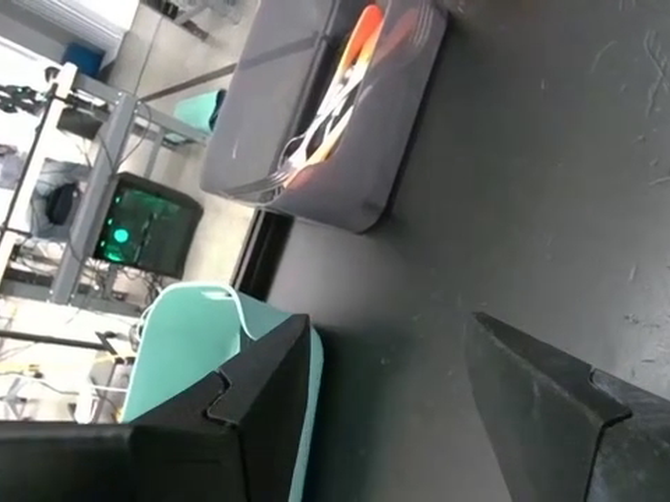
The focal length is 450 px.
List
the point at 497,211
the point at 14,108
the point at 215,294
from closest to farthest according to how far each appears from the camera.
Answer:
the point at 497,211 < the point at 215,294 < the point at 14,108

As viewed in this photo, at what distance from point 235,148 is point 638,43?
0.279 m

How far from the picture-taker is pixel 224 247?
2.383 m

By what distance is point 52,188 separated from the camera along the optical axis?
121.79 inches

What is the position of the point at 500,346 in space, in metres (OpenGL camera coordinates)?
(0.031, -0.018, -0.085)

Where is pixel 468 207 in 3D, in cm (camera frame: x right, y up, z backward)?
(7.8, 2.6, -26.4)

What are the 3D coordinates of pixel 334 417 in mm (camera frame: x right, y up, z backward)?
(0, -110, -296)

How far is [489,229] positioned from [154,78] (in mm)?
4706

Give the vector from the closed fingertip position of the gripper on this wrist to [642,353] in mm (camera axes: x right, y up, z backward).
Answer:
(112, -21, -69)

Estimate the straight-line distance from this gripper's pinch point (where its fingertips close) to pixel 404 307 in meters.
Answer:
0.172

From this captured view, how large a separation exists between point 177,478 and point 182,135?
10.510ft

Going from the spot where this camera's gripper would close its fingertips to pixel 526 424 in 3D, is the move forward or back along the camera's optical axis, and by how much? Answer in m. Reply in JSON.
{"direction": "back", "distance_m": 0.033}

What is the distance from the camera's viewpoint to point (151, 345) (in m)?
0.358

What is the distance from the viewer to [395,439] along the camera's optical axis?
25.5 cm

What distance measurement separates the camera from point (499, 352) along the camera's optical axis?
85mm

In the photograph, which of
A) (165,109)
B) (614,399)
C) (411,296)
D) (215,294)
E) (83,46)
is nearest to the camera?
(614,399)

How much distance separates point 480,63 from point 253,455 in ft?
0.944

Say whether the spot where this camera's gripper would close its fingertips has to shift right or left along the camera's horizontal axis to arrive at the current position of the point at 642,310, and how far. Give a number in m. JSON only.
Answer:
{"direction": "right", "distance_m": 0.114}

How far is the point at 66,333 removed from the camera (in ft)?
10.050

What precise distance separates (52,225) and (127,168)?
2.097 feet

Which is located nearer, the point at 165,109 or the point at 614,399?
the point at 614,399

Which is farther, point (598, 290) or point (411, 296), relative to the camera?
point (411, 296)

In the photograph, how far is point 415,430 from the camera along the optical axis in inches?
9.74

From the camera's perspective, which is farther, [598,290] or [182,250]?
[182,250]

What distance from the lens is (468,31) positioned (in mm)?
303

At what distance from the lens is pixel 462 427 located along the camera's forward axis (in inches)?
8.95

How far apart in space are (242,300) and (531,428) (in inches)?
8.38
